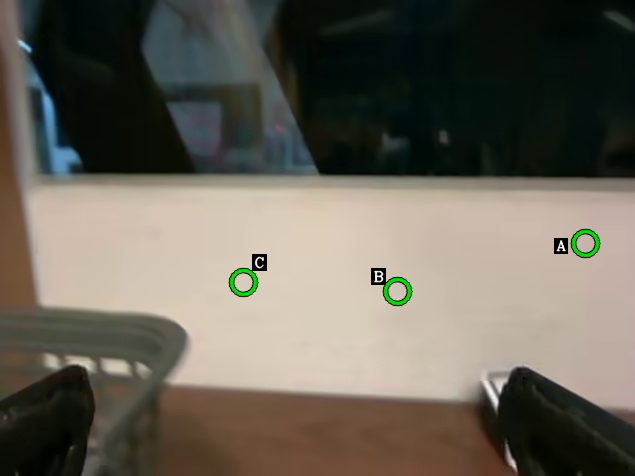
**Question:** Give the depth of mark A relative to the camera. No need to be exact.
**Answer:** approx. 69 centimeters

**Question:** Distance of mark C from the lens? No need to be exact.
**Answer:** approx. 72 centimeters

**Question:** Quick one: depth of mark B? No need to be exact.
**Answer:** approx. 71 centimeters

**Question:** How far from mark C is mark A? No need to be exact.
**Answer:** approx. 54 centimeters

